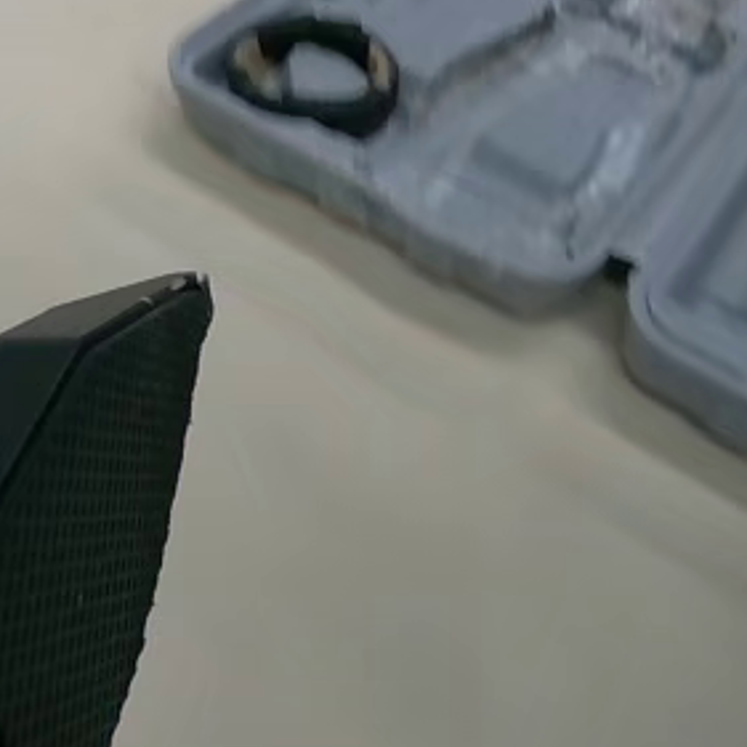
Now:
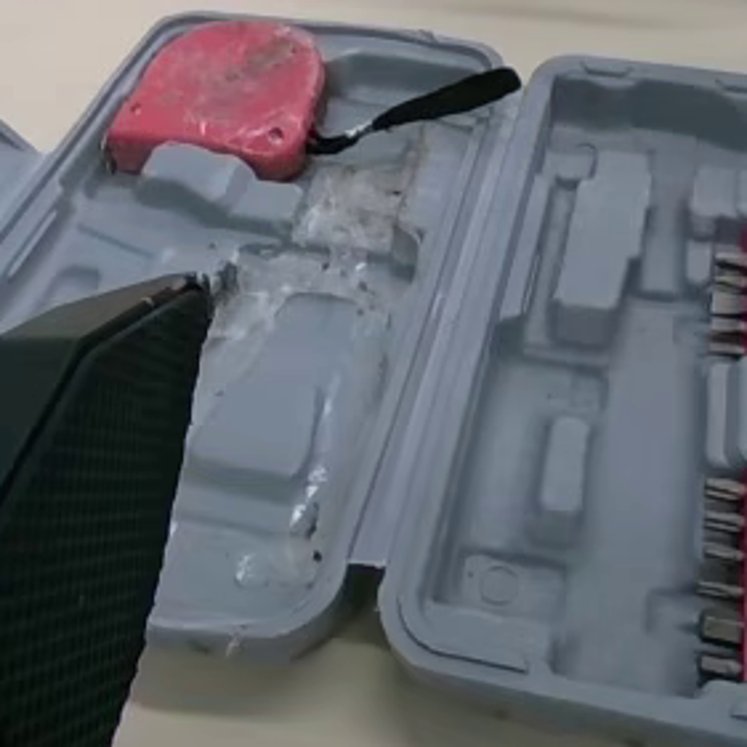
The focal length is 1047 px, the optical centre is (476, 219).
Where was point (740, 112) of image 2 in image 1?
out of view
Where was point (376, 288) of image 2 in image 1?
[674, 73]
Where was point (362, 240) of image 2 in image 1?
[673, 32]
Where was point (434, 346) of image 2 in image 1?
[722, 125]
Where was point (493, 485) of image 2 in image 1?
[742, 251]
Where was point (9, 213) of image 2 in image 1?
out of view
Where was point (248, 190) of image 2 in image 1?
out of view
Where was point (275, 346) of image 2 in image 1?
[573, 86]
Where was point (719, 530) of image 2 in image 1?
out of view
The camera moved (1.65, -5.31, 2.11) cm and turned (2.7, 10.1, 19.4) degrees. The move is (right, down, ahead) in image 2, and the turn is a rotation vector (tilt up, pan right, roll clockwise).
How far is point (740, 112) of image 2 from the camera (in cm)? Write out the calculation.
Match in image 1: out of view, so can't triangulate
Depth by eye ≈ 31.7 cm
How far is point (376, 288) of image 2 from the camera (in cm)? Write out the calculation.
Match in image 1: (674, 73)
Lens distortion: small
Corrected for the turn = (674, 73) rotated by (-2.7, -10.1, -19.4) degrees = (440, 98)
Disparity in y = 98 − 288 = -190 px
Pixels from centre = 98 − 219 = -121 px
Depth = (focal length × move down − pixels from centre × move ahead) / disparity = (1047 × (-5.31) − (-121) × 2.11) / (-190) = (-5559.57 − (-255.31)) / (-190) = -5304.26 / (-190) = 27.9 cm
